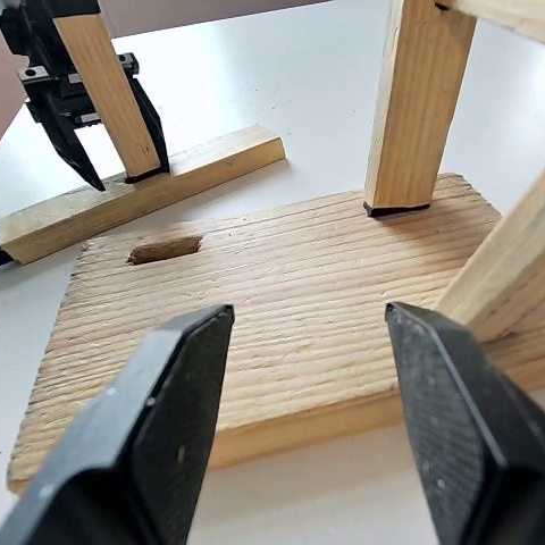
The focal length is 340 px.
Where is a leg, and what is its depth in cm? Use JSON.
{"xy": [427, 36], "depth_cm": 14.0}
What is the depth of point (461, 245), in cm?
16.8
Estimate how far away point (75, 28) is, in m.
0.208
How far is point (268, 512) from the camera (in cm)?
12.2
